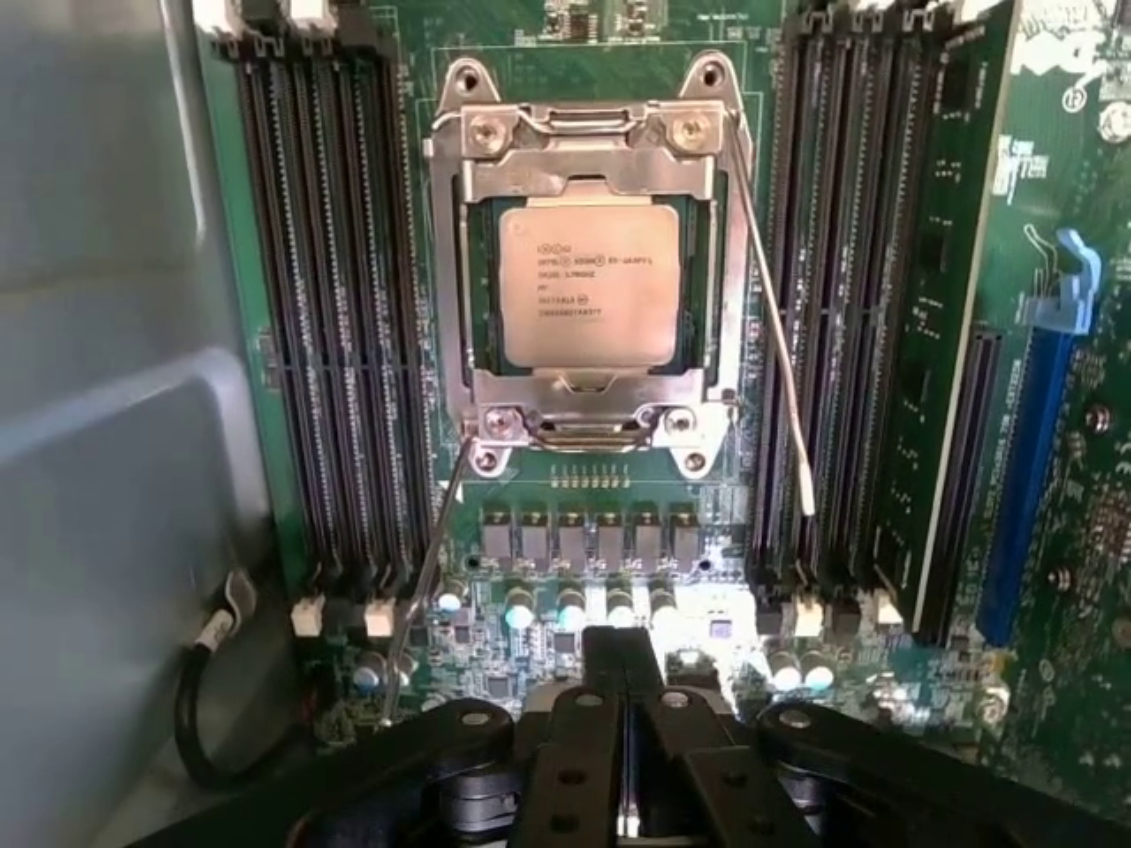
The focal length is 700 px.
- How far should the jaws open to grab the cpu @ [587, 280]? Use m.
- Somewhere near 0.043 metres.
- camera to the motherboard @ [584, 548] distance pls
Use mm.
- Roughly 191 millimetres.
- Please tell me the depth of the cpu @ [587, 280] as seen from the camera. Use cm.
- Roughly 16.6 centimetres.
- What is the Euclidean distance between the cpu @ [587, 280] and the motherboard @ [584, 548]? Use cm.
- Best guess: 7.3 centimetres.
